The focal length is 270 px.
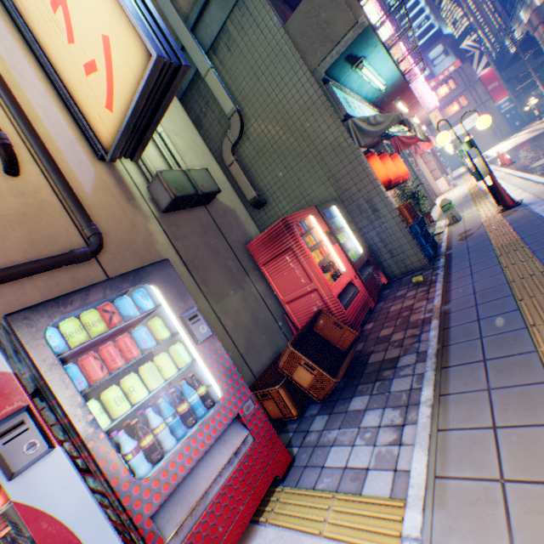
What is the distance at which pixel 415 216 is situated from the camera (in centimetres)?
597

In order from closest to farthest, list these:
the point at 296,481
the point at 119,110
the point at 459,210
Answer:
the point at 296,481 < the point at 119,110 < the point at 459,210

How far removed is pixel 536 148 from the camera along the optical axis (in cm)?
1302

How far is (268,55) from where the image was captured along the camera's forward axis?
220 inches

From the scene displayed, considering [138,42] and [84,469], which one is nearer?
[84,469]

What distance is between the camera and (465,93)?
38.2 metres

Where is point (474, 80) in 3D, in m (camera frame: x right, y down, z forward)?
(27.86, -26.34, 37.38)

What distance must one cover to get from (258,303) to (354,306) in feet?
4.98

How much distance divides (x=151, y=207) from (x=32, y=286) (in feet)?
5.36

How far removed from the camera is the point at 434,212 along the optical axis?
11.3 metres

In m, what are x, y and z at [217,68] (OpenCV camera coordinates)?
(-1.26, -4.69, 6.26)

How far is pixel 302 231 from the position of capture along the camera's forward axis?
4465 mm

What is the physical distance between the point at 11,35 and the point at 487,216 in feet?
28.0

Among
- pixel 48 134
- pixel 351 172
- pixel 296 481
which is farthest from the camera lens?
pixel 351 172

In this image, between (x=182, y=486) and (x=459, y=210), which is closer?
(x=182, y=486)

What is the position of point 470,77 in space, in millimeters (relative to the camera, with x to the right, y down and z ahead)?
(27318, -26733, 37438)

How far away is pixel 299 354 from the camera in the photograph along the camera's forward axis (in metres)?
2.88

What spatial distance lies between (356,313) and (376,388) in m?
1.67

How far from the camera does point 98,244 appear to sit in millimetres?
2721

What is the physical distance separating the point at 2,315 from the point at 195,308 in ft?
4.98

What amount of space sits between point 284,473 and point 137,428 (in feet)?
4.29

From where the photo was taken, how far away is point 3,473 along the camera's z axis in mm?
1268

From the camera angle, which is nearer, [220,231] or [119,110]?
[119,110]
